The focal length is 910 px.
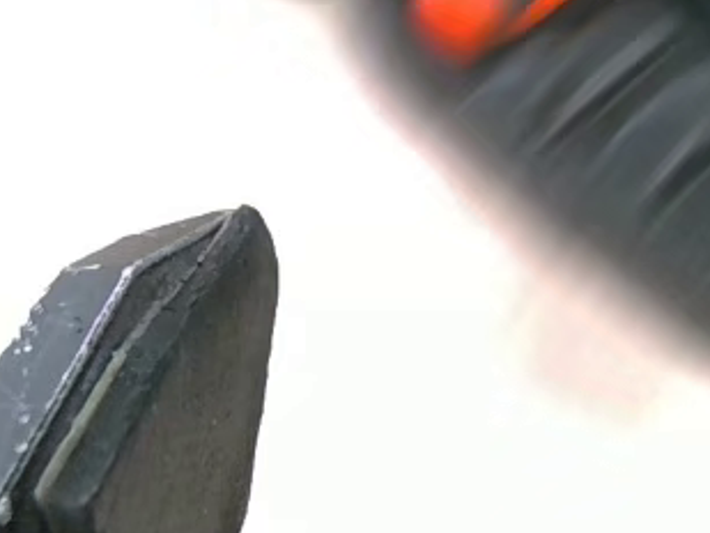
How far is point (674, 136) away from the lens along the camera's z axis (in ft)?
0.584

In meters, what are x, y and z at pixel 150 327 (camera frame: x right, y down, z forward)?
(-0.015, 0.004, 0.071)

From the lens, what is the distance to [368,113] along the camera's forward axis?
188 millimetres

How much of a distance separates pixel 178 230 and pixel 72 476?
32 mm

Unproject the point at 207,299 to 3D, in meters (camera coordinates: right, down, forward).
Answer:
(-0.012, 0.003, 0.079)

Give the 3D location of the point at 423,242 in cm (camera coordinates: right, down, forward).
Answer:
(1.3, -0.5, 17.4)

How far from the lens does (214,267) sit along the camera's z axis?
0.082 metres

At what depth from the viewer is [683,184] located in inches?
6.87

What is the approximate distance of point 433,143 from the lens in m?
0.183

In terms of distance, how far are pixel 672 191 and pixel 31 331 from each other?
0.445ft

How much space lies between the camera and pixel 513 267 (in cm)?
17.0

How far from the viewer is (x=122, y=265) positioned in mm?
77

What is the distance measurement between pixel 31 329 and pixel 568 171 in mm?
126

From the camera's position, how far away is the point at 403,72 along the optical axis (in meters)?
0.186

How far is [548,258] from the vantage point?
17.0 centimetres

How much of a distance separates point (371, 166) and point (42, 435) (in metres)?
0.125

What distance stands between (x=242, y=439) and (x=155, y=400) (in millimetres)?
26

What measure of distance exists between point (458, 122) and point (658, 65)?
4.6 centimetres
